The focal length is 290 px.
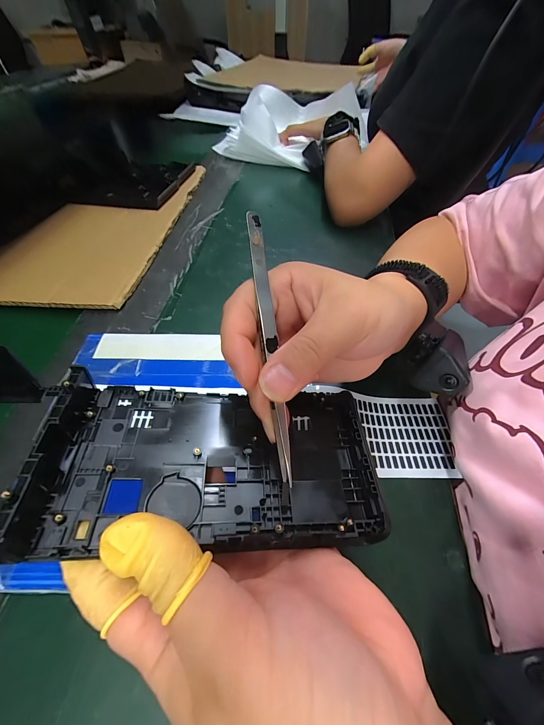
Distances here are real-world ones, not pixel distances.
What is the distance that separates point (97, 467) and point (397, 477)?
18.7cm

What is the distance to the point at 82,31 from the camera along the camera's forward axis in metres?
1.091

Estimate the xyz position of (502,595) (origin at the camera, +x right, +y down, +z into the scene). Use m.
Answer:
(0.109, 0.110, 0.135)

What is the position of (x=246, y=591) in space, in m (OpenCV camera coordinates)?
(-0.008, 0.068, 0.085)

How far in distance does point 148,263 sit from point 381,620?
0.367 meters

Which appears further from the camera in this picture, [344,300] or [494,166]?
[494,166]

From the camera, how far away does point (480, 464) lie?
0.169 metres

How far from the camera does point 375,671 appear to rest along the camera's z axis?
0.258ft

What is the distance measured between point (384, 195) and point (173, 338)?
1.085 feet

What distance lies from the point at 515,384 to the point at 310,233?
1.058 ft

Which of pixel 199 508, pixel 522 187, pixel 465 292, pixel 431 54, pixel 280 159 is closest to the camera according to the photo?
pixel 199 508

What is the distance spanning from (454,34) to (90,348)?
0.483 m

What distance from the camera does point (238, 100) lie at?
2.371ft

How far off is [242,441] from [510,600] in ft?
0.467

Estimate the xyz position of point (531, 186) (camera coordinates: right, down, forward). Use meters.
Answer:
(0.193, -0.131, 0.214)

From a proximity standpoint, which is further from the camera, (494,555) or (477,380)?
(477,380)

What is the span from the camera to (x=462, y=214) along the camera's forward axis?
10.32 inches

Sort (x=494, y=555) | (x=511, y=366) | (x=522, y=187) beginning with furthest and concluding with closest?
1. (x=522, y=187)
2. (x=511, y=366)
3. (x=494, y=555)

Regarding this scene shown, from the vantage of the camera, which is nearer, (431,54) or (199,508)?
(199,508)

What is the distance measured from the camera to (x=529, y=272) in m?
0.225

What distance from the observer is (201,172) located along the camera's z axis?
50.7 centimetres

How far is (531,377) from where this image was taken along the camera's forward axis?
157 millimetres

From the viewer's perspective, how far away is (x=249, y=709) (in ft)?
0.218
